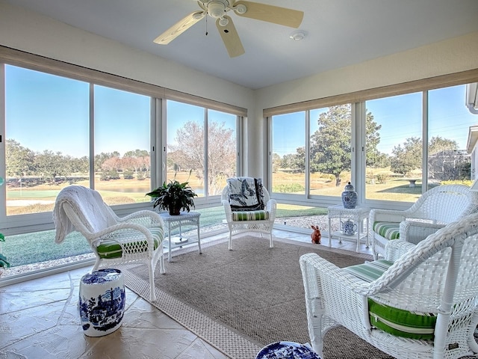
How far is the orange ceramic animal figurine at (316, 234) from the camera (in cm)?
386.3
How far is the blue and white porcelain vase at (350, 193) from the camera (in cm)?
354.9
